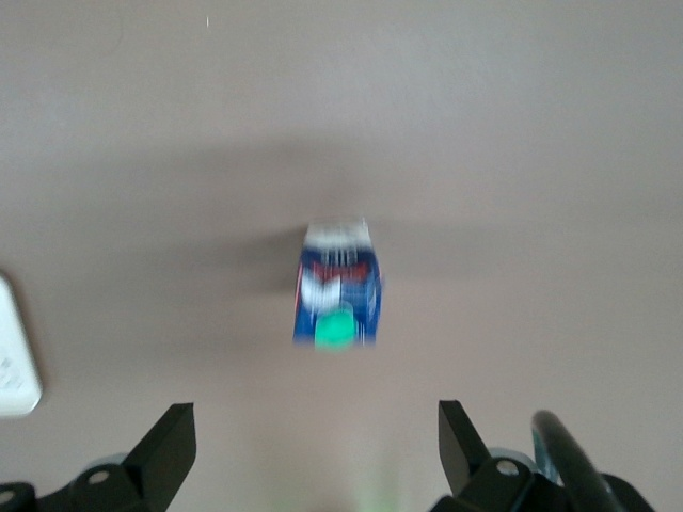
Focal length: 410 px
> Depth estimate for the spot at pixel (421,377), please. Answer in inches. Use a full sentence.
The estimated depth of the spot at pixel (421,377) from the camera is 23.4 inches.
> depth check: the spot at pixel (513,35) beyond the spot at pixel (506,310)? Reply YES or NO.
NO
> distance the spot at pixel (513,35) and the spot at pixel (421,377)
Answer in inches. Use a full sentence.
The distance from the spot at pixel (513,35) to the spot at pixel (421,377) is 17.6 inches.
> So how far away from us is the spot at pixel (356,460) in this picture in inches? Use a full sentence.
Relative to the camera, the spot at pixel (356,460) sits at a depth of 25.3 inches.
